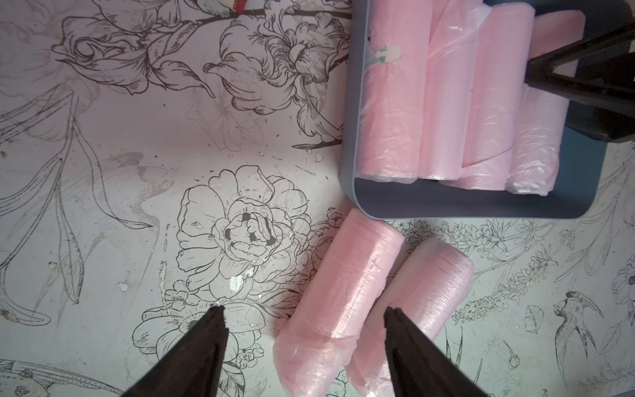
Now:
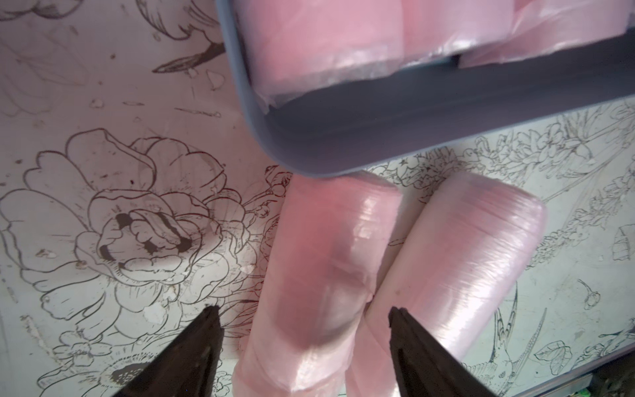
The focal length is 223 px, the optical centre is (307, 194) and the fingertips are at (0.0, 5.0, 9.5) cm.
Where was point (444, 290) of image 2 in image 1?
[419, 302]
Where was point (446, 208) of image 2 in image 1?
[423, 255]
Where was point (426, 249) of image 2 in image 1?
[410, 278]
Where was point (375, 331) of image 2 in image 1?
[373, 328]
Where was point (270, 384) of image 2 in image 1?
[317, 333]
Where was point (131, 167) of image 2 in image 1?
[262, 188]
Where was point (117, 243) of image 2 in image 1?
[236, 230]
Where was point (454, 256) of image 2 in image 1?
[426, 282]
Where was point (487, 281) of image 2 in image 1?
[442, 299]
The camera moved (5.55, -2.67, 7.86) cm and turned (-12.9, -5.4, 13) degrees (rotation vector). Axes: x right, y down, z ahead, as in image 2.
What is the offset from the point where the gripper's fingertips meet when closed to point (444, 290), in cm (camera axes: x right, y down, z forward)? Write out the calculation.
Same point in image 1: (419, 302)
Lens distortion: small
With the camera's turn undone = (419, 302) rotated by (12.9, 5.4, -13) degrees = (454, 221)
Parallax in y = 221 − 290 = -69 px
Pixels from centre = 221 − 194 = 27 px
Depth = (focal length × move down − pixels from centre × move ahead) ÷ parallax = (223 × (-2.67) − 27 × 7.86) ÷ (-69) = (-595.41 − 212.22) ÷ (-69) = -807.63 ÷ (-69) = 11.7 cm
Right of the camera ≈ 7.2 cm
Down from the camera ≈ 4.7 cm
From the fingertips = (right, down, depth) − fingertips = (7.2, 4.7, 11.7) − (0.0, 5.0, 9.5) = (7.2, -0.3, 2.2) cm
Between the fingers? no
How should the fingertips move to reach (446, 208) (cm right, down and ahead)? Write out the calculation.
Same point in image 1: (423, 255)
Lens distortion: small, but non-square pixels can throw off triangulation
Depth ≈ 11.7 cm
Right of the camera = (x − centre x) × depth ÷ focal length = (446 − 307) × 11.7 ÷ 223 = 7.3 cm
Down from the camera = (y − centre y) × depth ÷ focal length = (208 − 194) × 11.7 ÷ 223 = 0.7 cm
From the fingertips = (right, down, depth) − fingertips = (7.3, 0.7, 11.7) − (0.0, 5.0, 9.5) = (7.3, -4.3, 2.2) cm
Between the fingers? no
